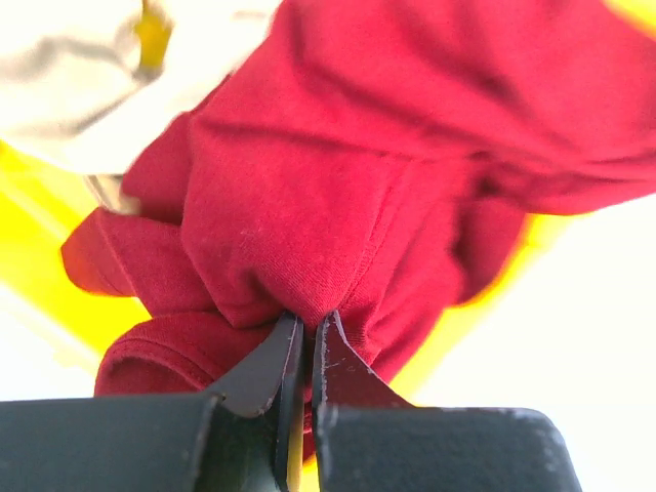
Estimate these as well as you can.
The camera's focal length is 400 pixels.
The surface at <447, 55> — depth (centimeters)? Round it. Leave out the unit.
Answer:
15
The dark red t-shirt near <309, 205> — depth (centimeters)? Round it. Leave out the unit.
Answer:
13
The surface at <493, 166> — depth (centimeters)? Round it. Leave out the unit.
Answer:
19
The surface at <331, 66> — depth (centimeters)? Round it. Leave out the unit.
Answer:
14
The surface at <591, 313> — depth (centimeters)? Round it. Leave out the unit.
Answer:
29
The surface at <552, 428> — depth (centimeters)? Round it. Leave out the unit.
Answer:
3
